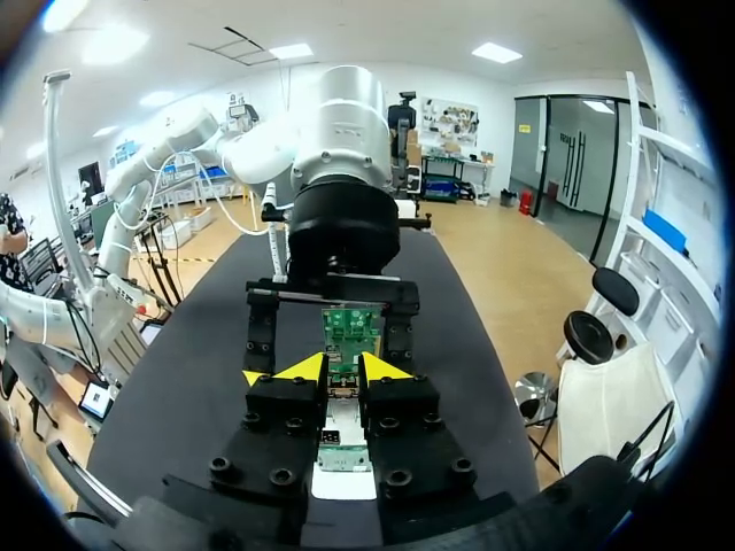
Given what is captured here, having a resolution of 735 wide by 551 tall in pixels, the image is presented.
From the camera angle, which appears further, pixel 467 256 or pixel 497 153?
pixel 497 153

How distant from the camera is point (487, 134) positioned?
338.1cm

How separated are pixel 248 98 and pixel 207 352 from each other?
14.113ft

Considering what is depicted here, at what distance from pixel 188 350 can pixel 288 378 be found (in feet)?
1.34

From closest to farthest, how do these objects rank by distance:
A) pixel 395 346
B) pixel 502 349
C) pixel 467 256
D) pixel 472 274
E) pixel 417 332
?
pixel 395 346, pixel 417 332, pixel 502 349, pixel 472 274, pixel 467 256

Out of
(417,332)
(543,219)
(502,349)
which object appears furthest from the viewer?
(543,219)

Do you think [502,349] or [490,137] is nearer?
[502,349]

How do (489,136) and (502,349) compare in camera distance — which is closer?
(502,349)

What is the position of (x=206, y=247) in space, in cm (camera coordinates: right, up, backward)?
(-171.0, 24.0, -247.3)

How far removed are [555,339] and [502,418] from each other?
5.082 ft

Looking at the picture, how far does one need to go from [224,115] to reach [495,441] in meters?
4.70

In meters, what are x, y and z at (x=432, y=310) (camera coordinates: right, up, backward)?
(0.164, -0.088, -0.474)

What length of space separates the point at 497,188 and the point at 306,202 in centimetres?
497.5

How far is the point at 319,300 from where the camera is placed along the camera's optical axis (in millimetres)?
189

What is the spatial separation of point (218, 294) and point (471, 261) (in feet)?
7.00

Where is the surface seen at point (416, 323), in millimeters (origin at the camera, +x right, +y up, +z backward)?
(123, -107, -447)

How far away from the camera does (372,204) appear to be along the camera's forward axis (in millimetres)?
127

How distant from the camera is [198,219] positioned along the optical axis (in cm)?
286.9

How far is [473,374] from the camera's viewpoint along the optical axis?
33.2 cm

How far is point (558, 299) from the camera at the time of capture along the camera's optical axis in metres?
1.53

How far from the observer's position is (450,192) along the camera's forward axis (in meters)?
3.52

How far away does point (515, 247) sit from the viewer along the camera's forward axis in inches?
91.19

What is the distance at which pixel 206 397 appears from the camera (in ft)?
0.95
